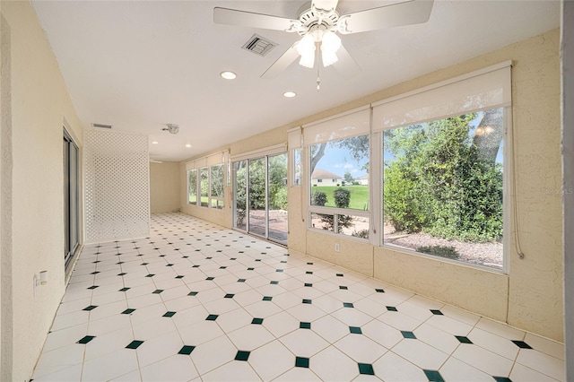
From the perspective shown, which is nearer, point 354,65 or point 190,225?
point 354,65

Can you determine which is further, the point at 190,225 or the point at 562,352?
the point at 190,225

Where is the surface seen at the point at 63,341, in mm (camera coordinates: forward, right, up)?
(2105, -1958, -1314)

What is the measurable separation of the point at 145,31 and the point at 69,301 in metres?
3.06

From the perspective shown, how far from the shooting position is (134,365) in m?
1.83

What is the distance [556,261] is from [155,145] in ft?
27.9

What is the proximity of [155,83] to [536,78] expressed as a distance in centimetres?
399

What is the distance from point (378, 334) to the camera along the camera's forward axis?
221 centimetres

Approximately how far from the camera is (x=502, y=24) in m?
1.99

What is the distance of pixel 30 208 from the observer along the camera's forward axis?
1.74 m

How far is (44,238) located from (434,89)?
4158 millimetres

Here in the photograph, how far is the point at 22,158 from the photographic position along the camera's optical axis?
5.32ft

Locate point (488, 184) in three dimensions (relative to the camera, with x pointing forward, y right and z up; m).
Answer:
(2.50, 2.09, 0.07)

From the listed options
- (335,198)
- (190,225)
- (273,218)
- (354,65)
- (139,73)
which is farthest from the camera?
(190,225)

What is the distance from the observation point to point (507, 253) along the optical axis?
234 cm

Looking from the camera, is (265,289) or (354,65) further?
(265,289)

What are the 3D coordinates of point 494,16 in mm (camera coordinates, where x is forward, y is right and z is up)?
(1892, 1632, 1371)

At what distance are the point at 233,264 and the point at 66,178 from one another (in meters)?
3.12

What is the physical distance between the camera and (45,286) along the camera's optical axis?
7.06ft

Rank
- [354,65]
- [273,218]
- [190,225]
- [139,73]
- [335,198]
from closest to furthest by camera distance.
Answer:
[354,65], [139,73], [335,198], [273,218], [190,225]

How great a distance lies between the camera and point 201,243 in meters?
5.61

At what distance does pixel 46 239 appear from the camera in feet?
7.02

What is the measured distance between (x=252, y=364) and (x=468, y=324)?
210 centimetres
